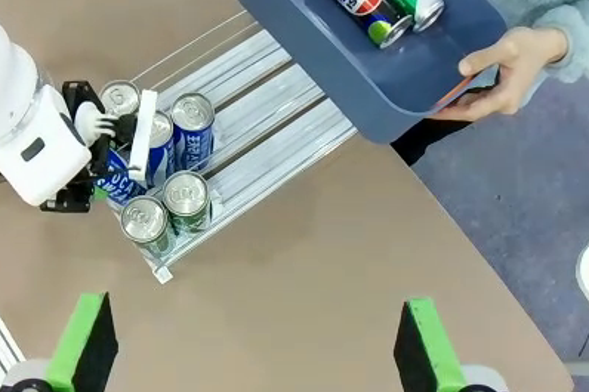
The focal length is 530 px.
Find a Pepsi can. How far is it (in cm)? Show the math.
Pixel: (193, 111)
Edges: (173, 131), (212, 131)
Apparent size = 212 − 173 = 39 px
Real size ≈ 4.6 cm
Depth = focal length × real size ÷ apparent size = 530 × 4.6 ÷ 39 = 62.5 cm
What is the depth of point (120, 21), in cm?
82.0
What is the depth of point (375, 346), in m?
0.672
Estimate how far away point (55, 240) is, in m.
0.703
